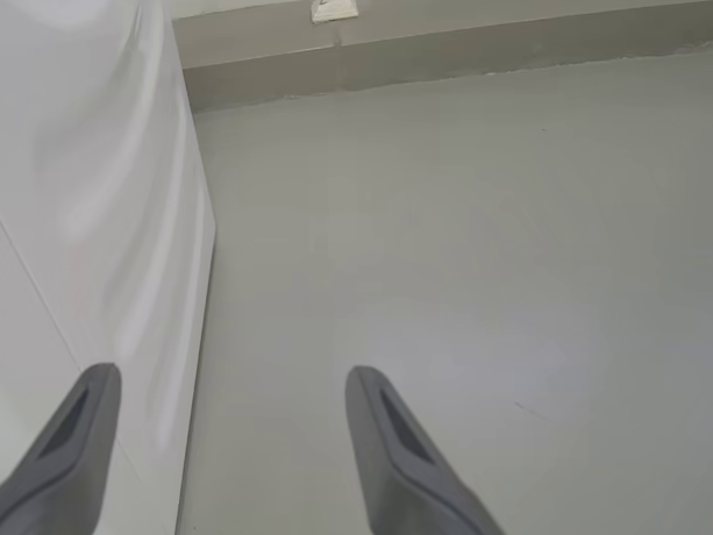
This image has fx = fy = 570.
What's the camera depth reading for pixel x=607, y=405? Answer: 47.6 centimeters
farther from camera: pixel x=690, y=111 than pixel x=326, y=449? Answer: yes
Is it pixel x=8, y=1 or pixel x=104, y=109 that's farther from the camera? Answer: pixel x=104, y=109
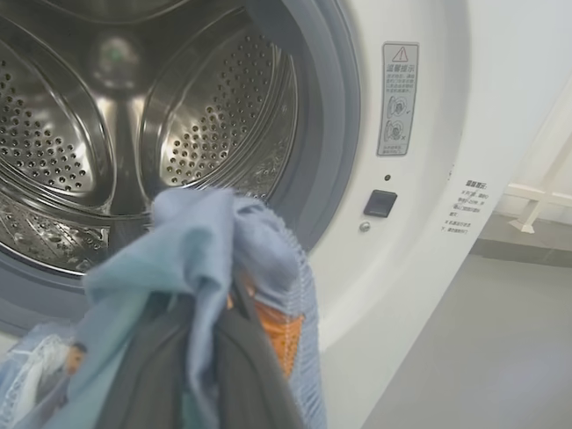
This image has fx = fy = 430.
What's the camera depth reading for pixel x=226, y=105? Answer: 59.9 centimeters
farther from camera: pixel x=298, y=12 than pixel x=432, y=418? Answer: no
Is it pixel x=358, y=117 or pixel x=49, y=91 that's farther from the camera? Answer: pixel x=49, y=91
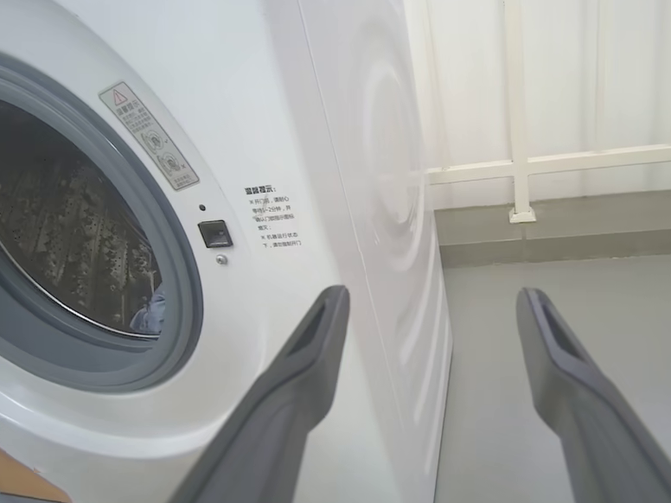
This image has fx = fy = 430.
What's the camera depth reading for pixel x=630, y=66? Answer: 80.1 centimeters
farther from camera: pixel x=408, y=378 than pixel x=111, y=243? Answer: no
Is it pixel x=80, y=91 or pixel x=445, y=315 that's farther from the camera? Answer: pixel x=445, y=315
